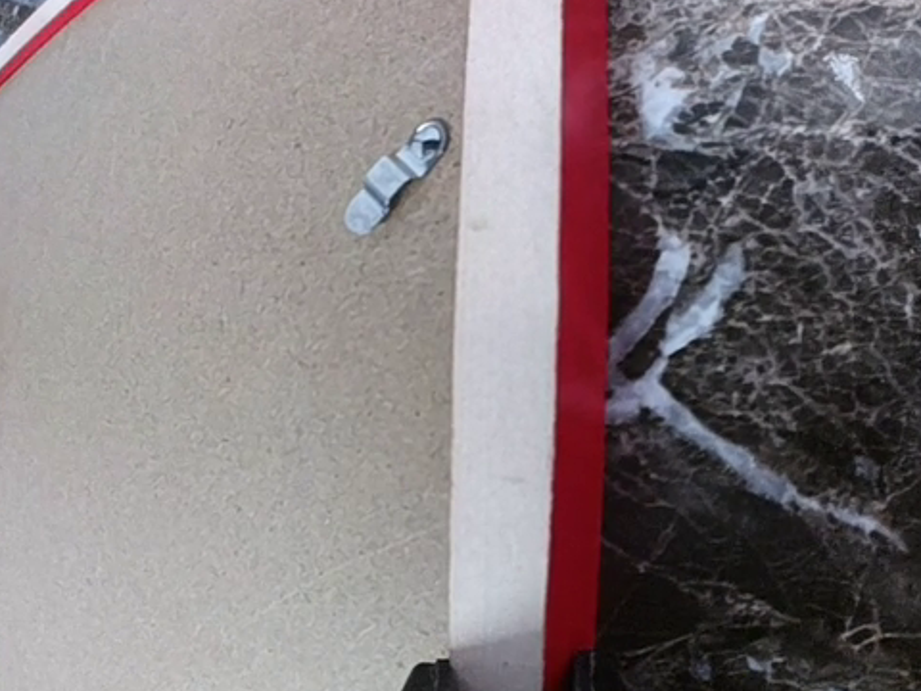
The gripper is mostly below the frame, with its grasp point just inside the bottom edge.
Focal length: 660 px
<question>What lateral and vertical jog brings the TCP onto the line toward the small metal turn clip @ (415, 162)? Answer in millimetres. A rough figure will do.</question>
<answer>Aiming the tool tip at the small metal turn clip @ (415, 162) without moving forward requires 17 millimetres to the left and 70 millimetres up.</answer>
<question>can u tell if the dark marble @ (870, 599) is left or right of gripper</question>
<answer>To reach the dark marble @ (870, 599), the hand has to go right.</answer>
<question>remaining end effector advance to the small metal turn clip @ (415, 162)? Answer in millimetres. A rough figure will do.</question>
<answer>The approach depth from the fingertips to the small metal turn clip @ (415, 162) is about 53 millimetres.</answer>
